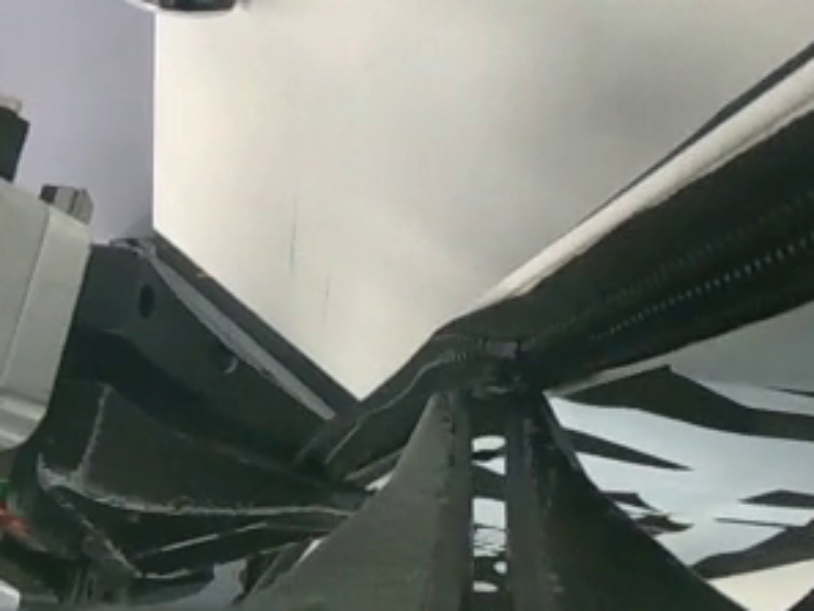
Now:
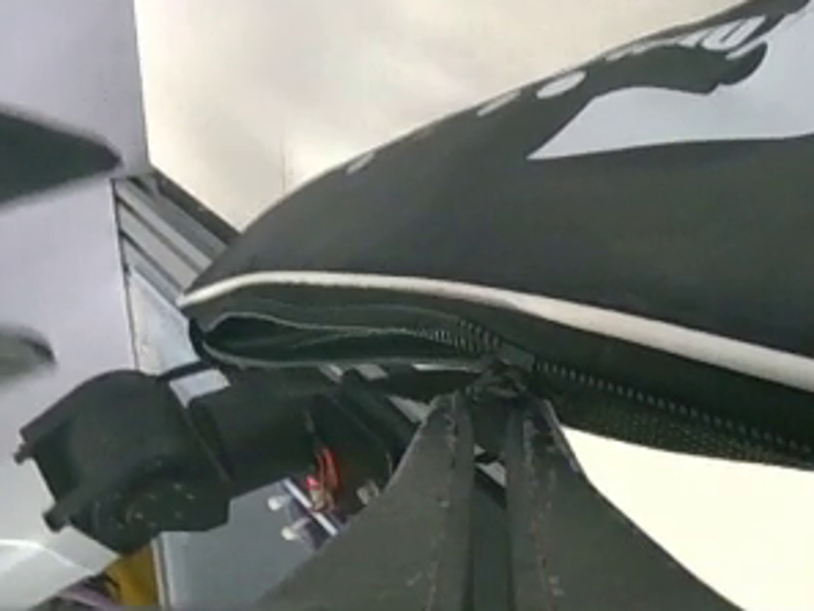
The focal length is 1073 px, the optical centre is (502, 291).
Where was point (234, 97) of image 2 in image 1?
[248, 169]
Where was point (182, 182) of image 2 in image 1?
[184, 247]
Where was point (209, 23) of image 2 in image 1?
[231, 96]
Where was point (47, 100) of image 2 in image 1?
[57, 157]
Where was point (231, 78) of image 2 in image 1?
[248, 150]
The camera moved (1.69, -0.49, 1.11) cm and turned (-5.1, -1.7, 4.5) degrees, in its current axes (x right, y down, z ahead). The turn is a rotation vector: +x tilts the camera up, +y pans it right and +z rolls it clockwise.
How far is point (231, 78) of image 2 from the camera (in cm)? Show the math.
Match in image 1: (248, 150)
Lens distortion: small
With the camera's turn undone = (248, 150) rotated by (5.1, 1.7, -4.5) degrees = (264, 72)
Shift in x = 264 - 231 = 33 px
Pixels from centre = 264 - 502 = -238 px
Depth = (focal length * move right - pixels from centre * move ahead) / shift = (1073 * 1.69 - (-238) * 1.11) / 33 = (1813.37 - (-264.18)) / 33 = 2077.55 / 33 = 63.0 cm
